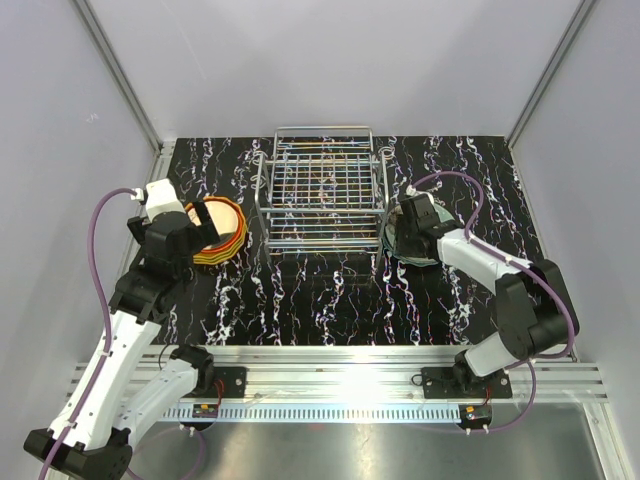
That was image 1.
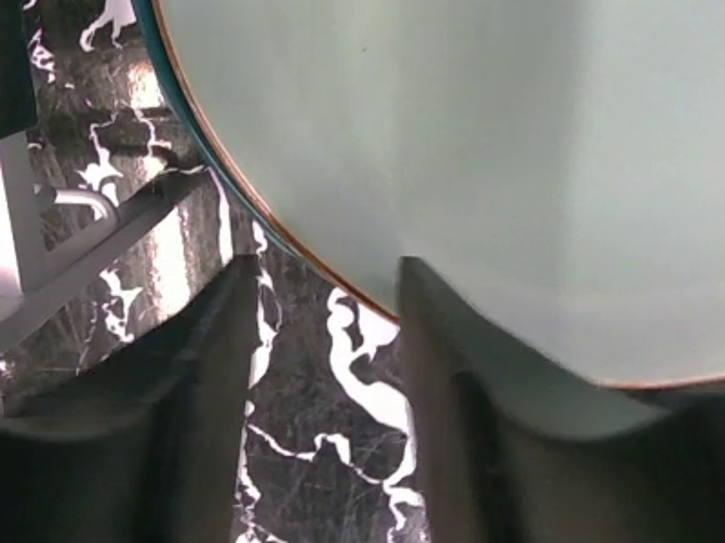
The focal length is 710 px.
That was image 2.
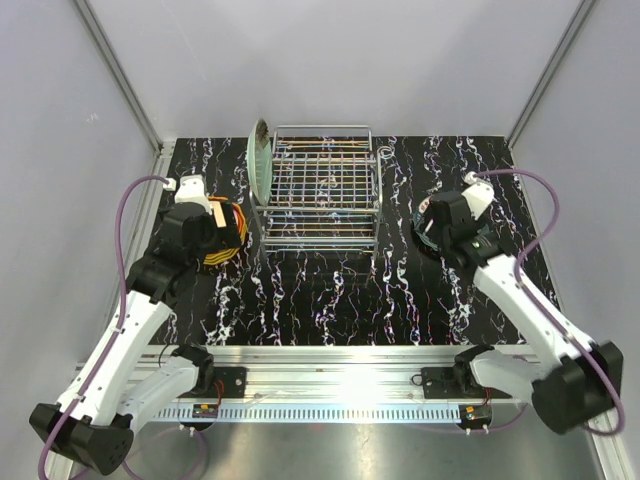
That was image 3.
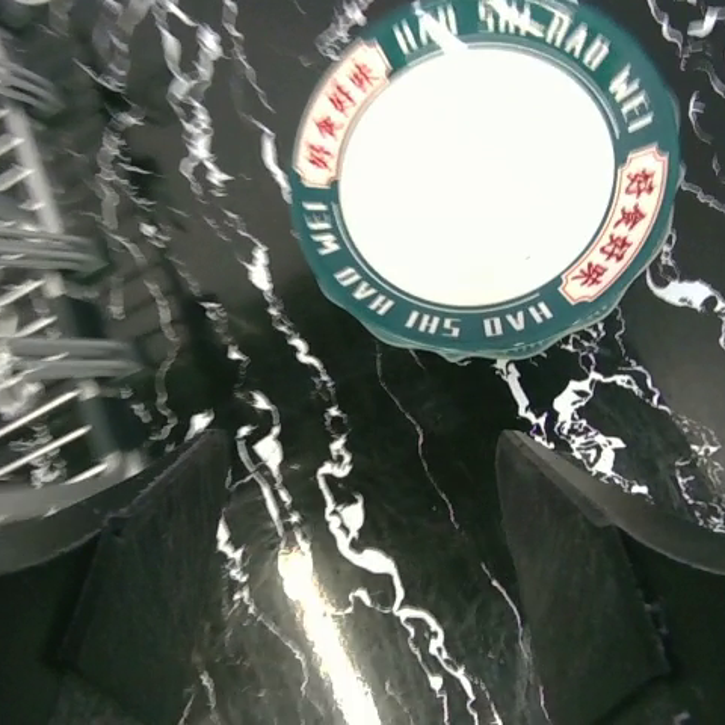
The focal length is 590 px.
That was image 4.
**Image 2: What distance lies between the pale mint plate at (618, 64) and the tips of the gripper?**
8.3 centimetres

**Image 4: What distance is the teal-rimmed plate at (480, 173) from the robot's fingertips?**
22.6 centimetres

